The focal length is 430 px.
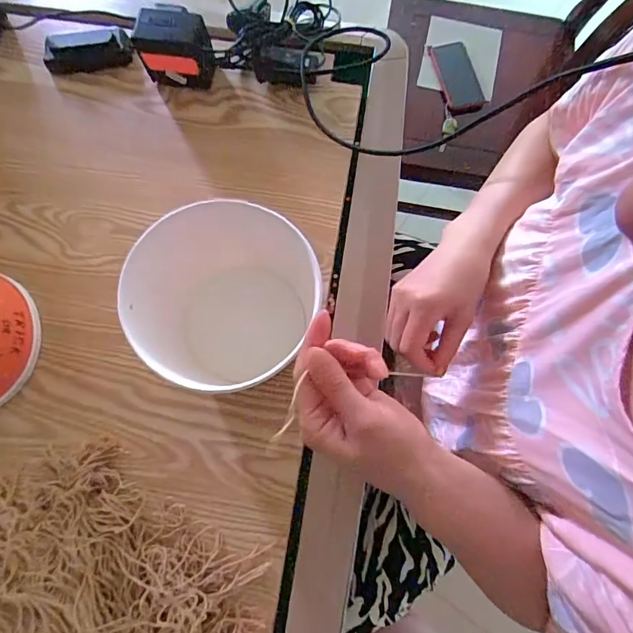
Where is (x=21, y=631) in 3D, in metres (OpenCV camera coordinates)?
(-0.247, 0.264, 0.357)

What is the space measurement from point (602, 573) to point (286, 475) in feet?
0.90

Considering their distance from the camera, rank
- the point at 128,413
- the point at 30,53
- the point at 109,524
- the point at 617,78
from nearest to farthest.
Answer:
1. the point at 617,78
2. the point at 109,524
3. the point at 128,413
4. the point at 30,53

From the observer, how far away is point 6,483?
435mm

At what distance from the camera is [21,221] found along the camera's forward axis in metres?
0.51

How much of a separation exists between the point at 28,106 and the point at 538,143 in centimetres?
61.9

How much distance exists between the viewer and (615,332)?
25.8 centimetres

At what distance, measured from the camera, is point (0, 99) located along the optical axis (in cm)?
56.2

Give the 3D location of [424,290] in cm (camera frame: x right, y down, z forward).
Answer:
(8.7, -2.1, 34.3)

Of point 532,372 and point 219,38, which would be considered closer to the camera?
point 532,372

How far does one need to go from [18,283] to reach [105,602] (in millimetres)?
352

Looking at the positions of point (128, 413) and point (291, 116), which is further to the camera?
point (291, 116)

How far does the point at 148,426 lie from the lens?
453mm

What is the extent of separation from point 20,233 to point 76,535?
0.35 meters

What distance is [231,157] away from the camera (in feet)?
1.75

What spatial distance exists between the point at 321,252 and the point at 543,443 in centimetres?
29.8

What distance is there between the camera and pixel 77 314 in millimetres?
483

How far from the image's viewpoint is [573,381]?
28.3 centimetres

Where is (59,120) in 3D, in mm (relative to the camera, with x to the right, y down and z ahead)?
(-329, -252, 546)

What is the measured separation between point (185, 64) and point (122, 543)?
535 millimetres

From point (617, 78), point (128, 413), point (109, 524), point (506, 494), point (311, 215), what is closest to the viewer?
point (617, 78)

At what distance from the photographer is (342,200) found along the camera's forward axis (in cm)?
51.6

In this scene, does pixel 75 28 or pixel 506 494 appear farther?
pixel 75 28
